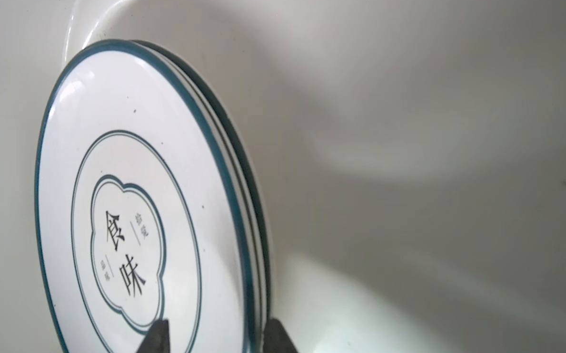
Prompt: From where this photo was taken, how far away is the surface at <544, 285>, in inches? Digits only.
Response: 3.4

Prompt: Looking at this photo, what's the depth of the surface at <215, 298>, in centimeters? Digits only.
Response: 11.8

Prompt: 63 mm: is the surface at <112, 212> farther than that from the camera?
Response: yes

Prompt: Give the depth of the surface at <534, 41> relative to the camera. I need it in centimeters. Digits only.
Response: 7.9

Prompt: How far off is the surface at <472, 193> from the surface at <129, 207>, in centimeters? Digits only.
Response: 13.3

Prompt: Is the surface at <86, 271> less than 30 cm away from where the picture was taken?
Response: yes

